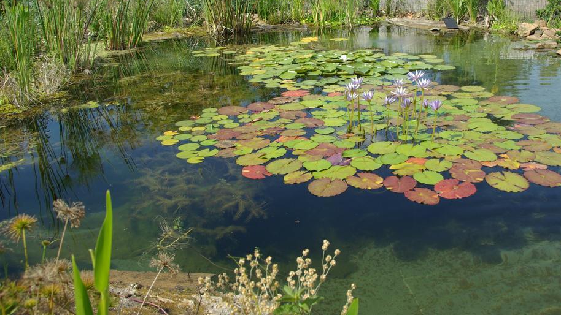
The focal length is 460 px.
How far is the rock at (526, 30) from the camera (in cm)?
737.5
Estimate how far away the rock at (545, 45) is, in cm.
634.4
